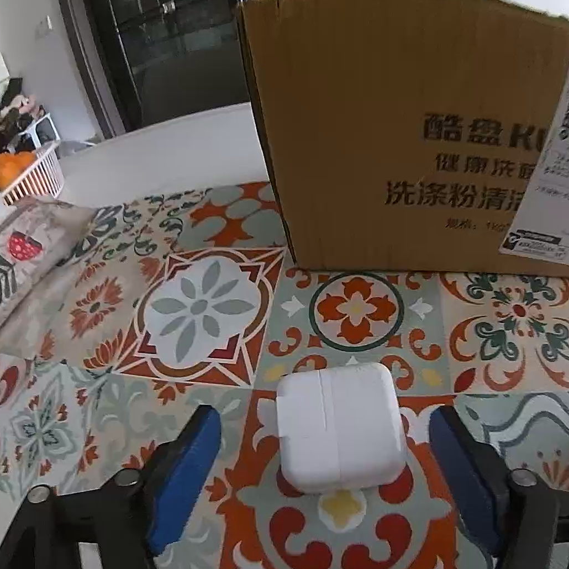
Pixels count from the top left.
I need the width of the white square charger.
4.3 cm
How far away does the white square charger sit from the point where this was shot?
11.3 cm
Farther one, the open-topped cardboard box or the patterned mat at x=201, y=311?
The patterned mat
